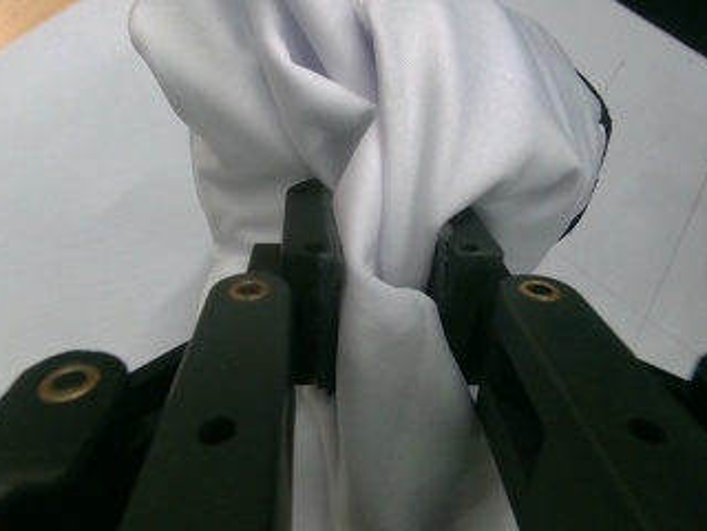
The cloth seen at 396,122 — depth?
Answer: ~3.4in.
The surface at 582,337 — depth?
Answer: ~2.8in.
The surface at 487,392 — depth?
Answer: ~3.3in.
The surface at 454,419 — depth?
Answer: ~3.3in.
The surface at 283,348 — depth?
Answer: ~2.6in.
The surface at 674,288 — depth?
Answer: ~12.1in.
